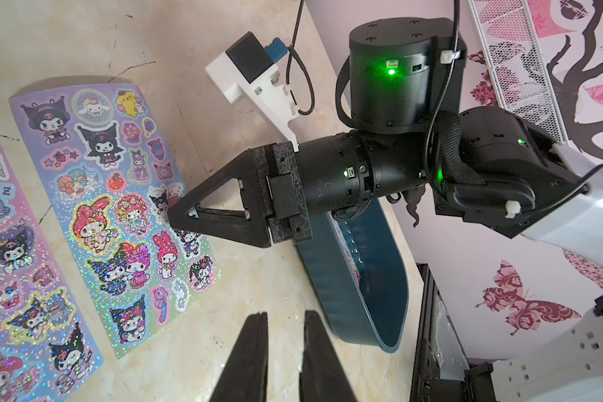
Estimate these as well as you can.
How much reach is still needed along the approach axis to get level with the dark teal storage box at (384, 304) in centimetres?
around 23.6 cm
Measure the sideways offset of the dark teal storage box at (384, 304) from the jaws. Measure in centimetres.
right by 15.3 cm
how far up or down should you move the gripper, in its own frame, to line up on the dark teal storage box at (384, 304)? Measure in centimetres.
down by 28.1 cm
